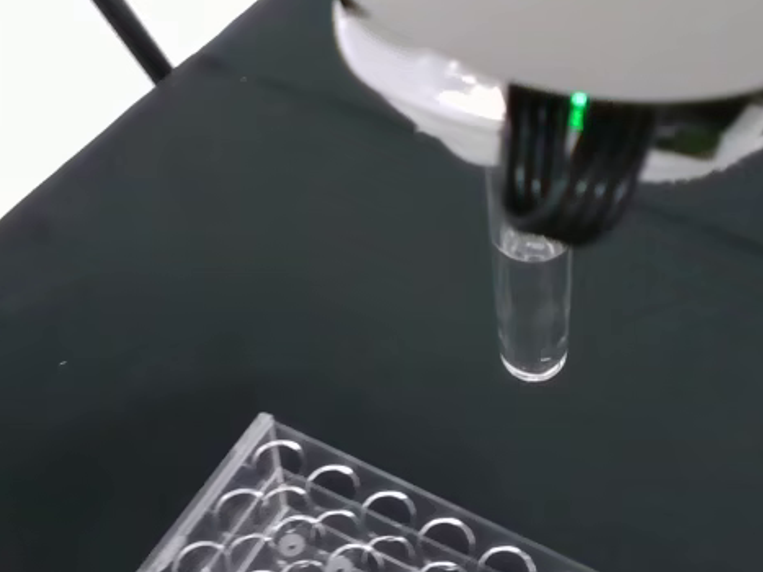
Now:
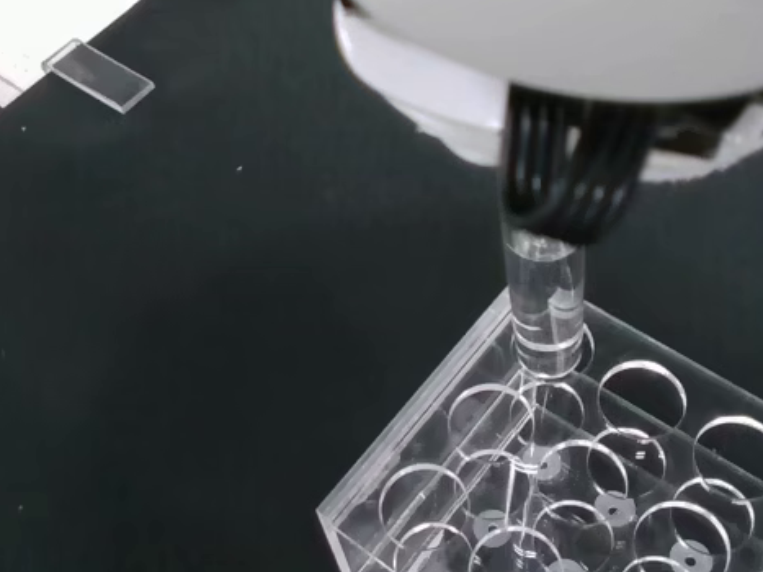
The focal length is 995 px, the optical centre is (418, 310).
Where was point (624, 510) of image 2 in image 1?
[346, 569]
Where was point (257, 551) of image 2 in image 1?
out of view
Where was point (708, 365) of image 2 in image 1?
[400, 468]
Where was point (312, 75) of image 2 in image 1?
[115, 290]
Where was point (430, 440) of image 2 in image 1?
[208, 527]
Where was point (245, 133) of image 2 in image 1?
[66, 336]
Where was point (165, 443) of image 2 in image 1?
[20, 567]
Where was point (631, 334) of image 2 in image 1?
[329, 449]
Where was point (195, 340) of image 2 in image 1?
[37, 491]
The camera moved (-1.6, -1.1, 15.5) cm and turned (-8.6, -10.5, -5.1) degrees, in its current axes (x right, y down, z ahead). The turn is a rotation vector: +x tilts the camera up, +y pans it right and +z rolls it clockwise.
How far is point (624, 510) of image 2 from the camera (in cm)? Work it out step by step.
Match in image 1: (346, 569)
Lens distortion: small
Corrected for the turn = (346, 569) rotated by (8.6, 10.5, 5.1) degrees = (513, 415)
Shift in x = 513 - 624 = -111 px
Pixels from centre = 513 - 418 = 95 px
Depth = (focal length * move right - pixels from centre * move ahead) / shift = (995 * (-1.6) - 95 * 15.5) / (-111) = (-1592 - 1472.5) / (-111) = -3064.5 / (-111) = 27.6 cm
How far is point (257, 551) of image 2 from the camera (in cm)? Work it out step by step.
Match in image 1: out of view, so can't triangulate
Depth ~ 28.3 cm
